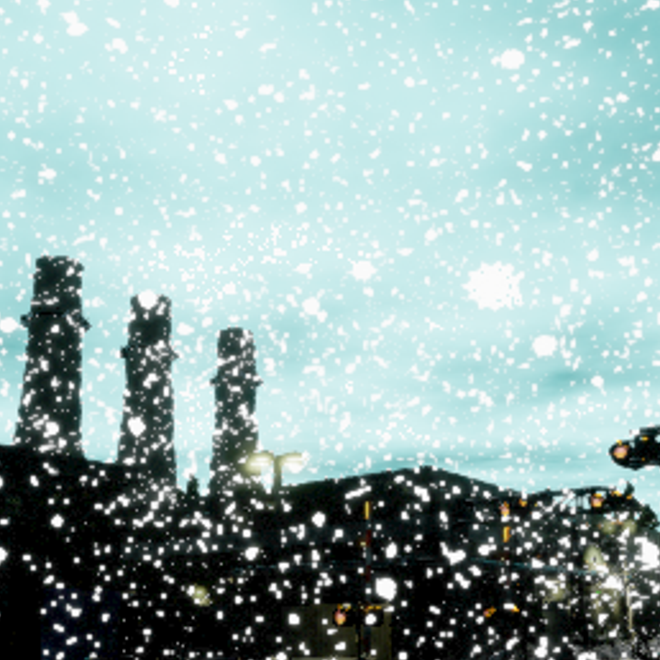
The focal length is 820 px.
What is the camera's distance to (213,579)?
47.8 m

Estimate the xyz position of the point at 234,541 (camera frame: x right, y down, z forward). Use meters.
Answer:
(-5.82, 13.00, 47.73)

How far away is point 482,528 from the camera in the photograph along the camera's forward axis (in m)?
45.8

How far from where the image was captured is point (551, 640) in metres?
51.4

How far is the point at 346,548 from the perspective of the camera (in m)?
43.1

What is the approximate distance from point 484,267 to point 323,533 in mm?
43066

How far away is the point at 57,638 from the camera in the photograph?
33.9 m

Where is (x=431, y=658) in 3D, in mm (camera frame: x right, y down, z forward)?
(4841, 16247, 38457)

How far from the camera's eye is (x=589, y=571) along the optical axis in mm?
55262

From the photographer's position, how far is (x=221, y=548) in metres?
48.1

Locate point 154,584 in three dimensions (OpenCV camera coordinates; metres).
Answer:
(-11.24, 16.61, 50.44)

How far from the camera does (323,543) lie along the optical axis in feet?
145

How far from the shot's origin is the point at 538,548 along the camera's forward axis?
52387mm
